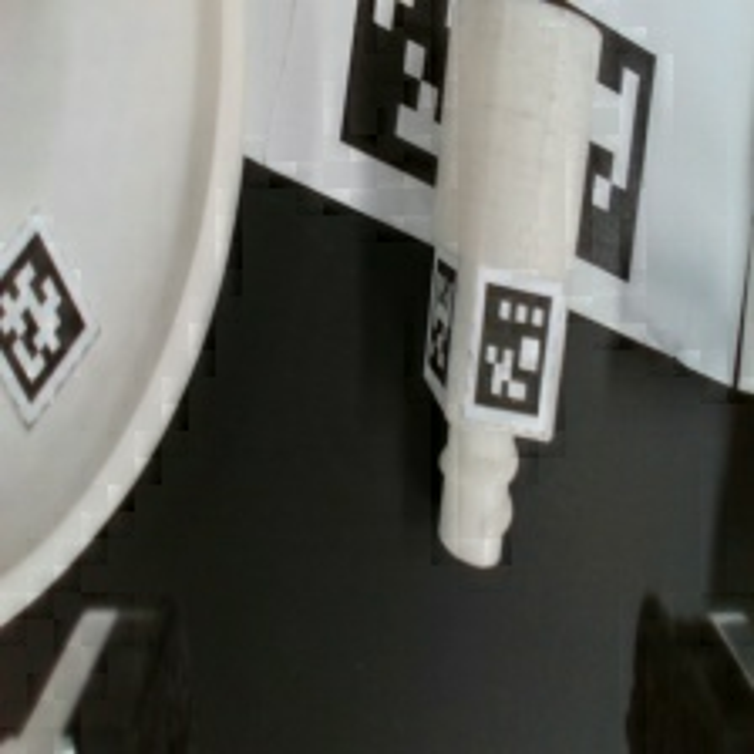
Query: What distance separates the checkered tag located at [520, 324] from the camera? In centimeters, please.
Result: Approximately 15.0 centimeters.
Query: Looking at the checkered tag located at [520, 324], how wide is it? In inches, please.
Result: Approximately 1.0 inches.
